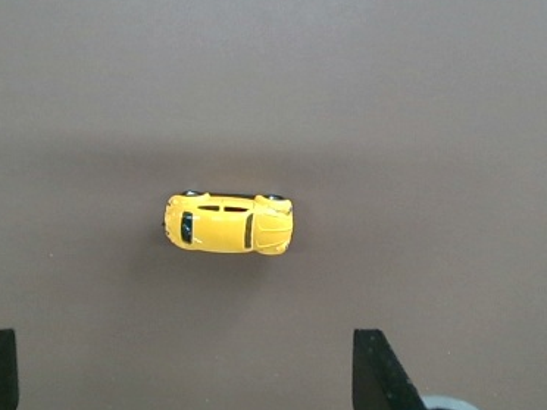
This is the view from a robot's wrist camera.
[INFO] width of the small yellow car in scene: 0.05 m
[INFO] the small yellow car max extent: 0.11 m
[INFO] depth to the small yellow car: 0.45 m
